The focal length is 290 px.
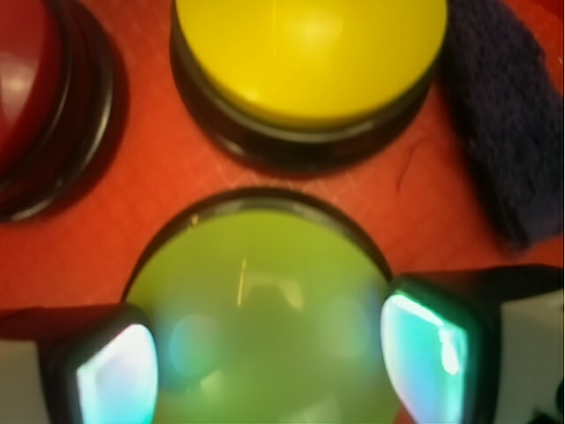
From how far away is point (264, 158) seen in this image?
0.290 ft

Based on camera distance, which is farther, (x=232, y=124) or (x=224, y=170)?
(x=224, y=170)

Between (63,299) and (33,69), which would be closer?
(33,69)

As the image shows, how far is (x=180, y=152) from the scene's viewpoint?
0.102 meters

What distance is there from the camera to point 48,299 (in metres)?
0.099

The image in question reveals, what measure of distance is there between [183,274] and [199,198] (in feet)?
0.127

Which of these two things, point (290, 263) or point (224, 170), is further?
point (224, 170)

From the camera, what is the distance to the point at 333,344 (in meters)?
0.068

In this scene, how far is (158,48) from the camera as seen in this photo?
0.339 ft

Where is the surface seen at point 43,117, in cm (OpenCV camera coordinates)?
(-6.2, -2.7, 7.6)

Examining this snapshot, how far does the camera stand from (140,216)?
0.101 m

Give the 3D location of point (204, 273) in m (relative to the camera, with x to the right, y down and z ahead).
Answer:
(-0.015, 0.013, 0.068)

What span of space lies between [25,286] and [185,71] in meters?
0.095

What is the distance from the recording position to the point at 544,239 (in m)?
0.084

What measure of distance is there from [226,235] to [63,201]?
71 millimetres

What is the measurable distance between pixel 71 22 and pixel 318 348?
4.69 inches

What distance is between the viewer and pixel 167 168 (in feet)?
0.333

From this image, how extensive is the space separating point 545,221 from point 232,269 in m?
0.095

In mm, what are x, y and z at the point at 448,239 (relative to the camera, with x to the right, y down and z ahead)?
(64, 8, 100)

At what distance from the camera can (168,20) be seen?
0.104 metres
